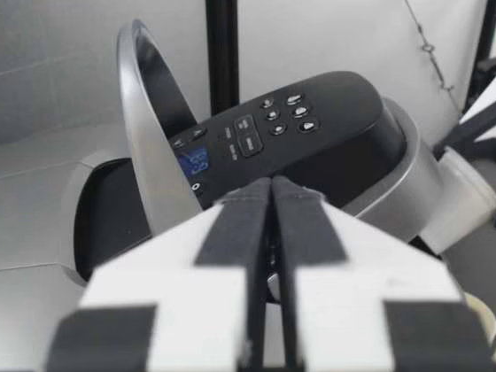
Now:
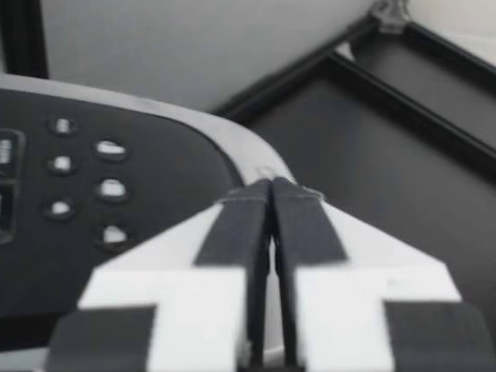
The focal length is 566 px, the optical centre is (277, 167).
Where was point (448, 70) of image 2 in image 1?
out of view
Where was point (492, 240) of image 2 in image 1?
out of view
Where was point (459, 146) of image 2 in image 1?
out of view
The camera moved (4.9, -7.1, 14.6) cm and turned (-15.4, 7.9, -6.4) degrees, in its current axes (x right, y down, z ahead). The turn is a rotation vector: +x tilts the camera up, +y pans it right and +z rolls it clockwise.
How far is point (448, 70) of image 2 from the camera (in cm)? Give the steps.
In image 1: out of view, so can't triangulate
Estimated depth ~ 75.6 cm
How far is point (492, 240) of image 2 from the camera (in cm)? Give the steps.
In image 1: out of view, so can't triangulate
Estimated depth ~ 56.4 cm
